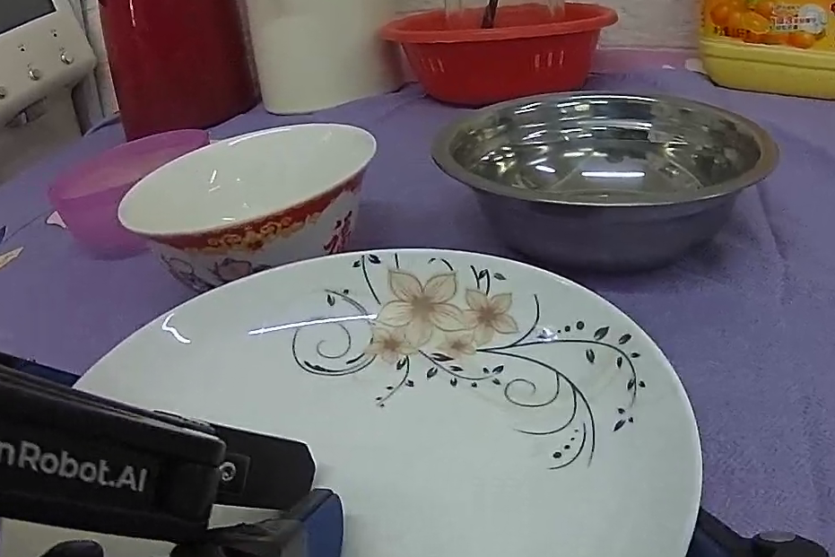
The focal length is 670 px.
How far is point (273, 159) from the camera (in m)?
0.300
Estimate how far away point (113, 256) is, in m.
0.315
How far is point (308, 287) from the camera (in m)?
0.212
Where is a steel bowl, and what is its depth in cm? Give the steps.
Location: (593, 211)
Endpoints: (447, 174), (744, 188)
Span in the image = sqrt((744 - 447)**2 + (188 - 174)**2) = 297 px
True span ~ 10.8 cm
Depth = focal length * true span / span in the image = 670 * 10.8 / 297 = 24.4 cm
